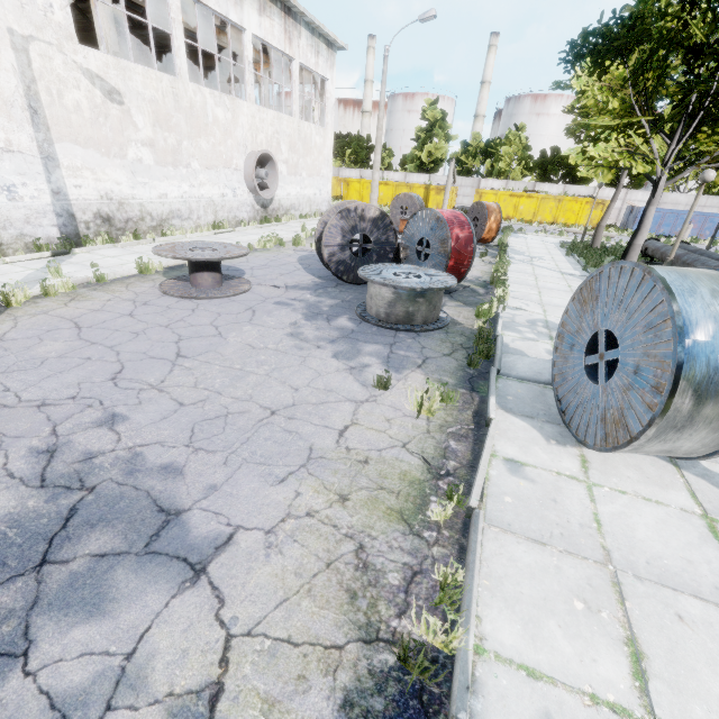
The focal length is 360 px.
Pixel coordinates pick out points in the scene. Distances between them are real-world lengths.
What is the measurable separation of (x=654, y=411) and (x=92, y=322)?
8037mm

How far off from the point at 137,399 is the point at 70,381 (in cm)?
107

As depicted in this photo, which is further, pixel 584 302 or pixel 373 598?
pixel 584 302

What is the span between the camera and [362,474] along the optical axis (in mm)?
3568

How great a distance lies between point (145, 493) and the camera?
125 inches

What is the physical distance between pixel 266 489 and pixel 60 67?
13471 mm

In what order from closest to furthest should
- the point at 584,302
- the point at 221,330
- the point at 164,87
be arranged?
the point at 584,302 < the point at 221,330 < the point at 164,87

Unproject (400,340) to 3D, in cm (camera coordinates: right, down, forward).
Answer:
(76, -34, 665)

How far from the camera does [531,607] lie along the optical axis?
2.55 m

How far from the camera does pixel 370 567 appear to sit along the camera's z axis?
272 centimetres

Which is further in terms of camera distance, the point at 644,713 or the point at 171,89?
the point at 171,89

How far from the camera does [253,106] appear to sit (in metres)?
17.0

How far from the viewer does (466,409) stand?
462 cm

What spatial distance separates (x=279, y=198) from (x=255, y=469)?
20136 mm

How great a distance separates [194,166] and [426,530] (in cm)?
1660

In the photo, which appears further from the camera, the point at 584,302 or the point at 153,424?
the point at 584,302

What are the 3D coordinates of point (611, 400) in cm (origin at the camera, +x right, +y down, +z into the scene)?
(266, 43, 379)

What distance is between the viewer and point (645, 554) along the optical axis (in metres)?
3.00

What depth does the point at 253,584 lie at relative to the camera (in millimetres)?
2541

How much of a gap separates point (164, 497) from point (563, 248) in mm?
22642

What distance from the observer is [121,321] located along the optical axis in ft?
21.2

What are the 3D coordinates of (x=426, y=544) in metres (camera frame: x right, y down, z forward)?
(0.55, 1.51, 2.93)

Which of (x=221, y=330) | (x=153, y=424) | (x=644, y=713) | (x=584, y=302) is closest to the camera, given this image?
(x=644, y=713)
